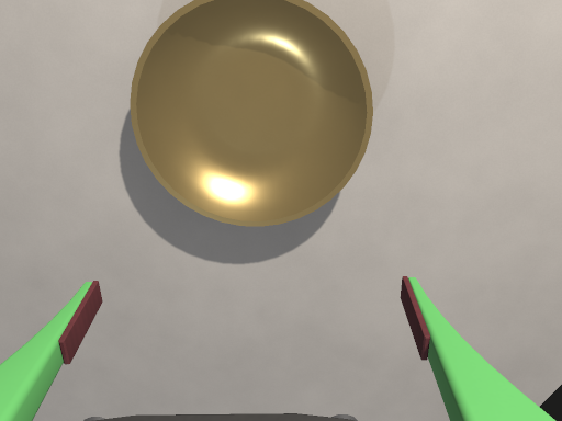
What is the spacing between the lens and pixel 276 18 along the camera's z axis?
0.246m

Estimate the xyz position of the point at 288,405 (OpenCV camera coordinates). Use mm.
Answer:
(5, 132, 361)

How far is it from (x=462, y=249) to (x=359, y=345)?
0.090 meters

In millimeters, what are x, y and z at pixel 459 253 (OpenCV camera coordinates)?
(104, 25, 310)

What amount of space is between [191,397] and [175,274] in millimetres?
97

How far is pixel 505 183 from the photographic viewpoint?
0.957 feet

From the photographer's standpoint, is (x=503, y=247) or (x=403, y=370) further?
(x=403, y=370)

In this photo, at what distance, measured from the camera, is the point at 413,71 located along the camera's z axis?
0.267 meters

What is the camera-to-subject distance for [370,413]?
36.4 cm

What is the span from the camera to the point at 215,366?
348mm

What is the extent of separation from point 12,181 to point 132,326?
0.112 m

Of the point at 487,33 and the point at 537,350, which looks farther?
the point at 537,350

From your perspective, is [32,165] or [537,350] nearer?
[32,165]

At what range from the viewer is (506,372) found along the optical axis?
13.65 inches

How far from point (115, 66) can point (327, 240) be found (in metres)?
0.148

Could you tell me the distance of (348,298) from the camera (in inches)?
12.78

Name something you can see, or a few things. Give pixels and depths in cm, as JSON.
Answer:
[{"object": "bowl", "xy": [251, 109], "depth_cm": 27.2}]

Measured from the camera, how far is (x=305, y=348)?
0.341 metres
